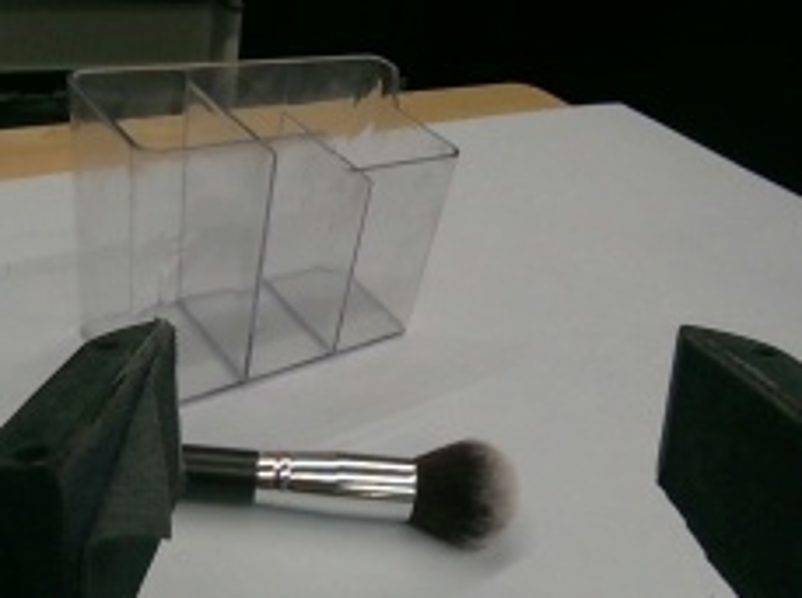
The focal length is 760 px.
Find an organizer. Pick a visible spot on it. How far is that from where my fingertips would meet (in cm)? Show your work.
Where the fingertips would meet: pixel (412, 390), depth ~ 11.4 cm
Organizer: pixel (260, 180), depth ~ 23.2 cm
Forward = object depth - fingertip depth = 23.2 - 11.4 = 11.8 cm
Right of the fingertips ~ -3.6 cm
Down from the fingertips ~ -5.6 cm
Straight-line distance = sqrt(forward**2 + right**2 + down**2) = sqrt(11.8**2 + (-3.6)**2 + (-5.6)**2) = 13.5 cm
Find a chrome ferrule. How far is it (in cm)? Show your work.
Pixel: (334, 484)
Opposite edges: (256, 474), (416, 490)
Span in the image = sqrt((416 - 256)**2 + (490 - 474)**2) = 161 px
Actual span ~ 5.1 cm
Depth = focal length * actual span / span in the image = 760 * 5.1 / 161 = 24.1 cm
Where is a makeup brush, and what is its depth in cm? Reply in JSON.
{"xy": [446, 487], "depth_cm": 24.1}
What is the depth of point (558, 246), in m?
0.430
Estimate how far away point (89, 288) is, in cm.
27.4
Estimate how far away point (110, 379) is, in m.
0.082
